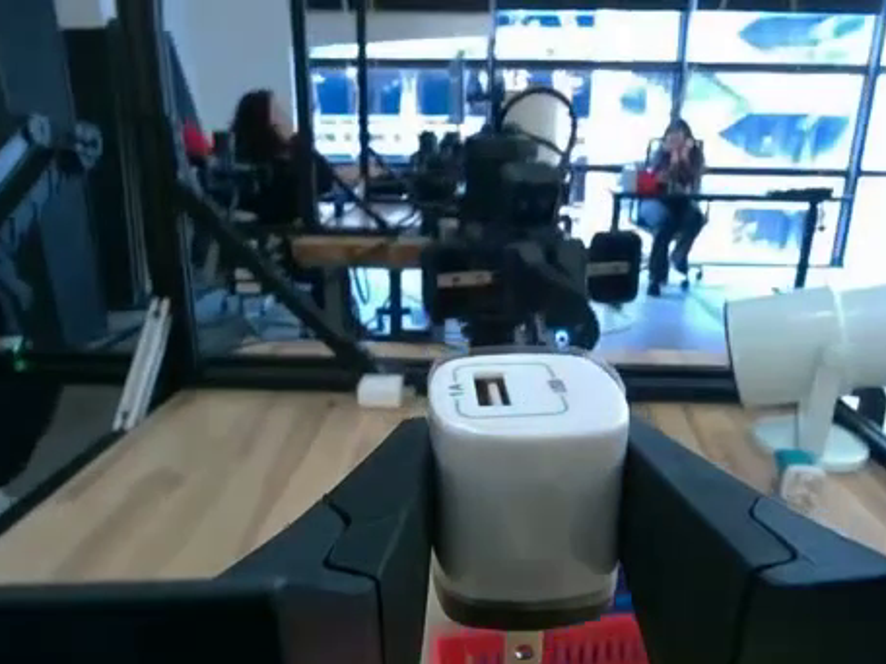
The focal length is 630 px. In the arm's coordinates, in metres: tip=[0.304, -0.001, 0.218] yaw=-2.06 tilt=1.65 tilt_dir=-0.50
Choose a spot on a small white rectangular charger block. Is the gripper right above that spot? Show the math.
Small white rectangular charger block: at (523, 466)
Where the gripper would land: (533, 451)
Gap right in the picture ≈ -0.003 m
Gap up in the picture ≈ -0.018 m
Picture right, in the arm's axes = (cos(yaw), sin(yaw)) = (cos(-2.06), sin(-2.06)) = (-0.470, -0.883)
Picture up, in the arm's axes = (-sin(yaw), cos(yaw)) = (0.883, -0.470)
Move = gap right × picture right + gap up × picture up = -0.003 × (-0.470, -0.883) + (-0.018) × (0.883, -0.470) = (-0.014, 0.011) m
Target = tip + move = (0.304, -0.001) + (-0.014, 0.011) = (0.290, 0.010) m
Distance to move = √((-0.014)² + 0.011²) = 0.018 m
Lined up (within 0.02 m)? 0.018 < 0.02, so yes
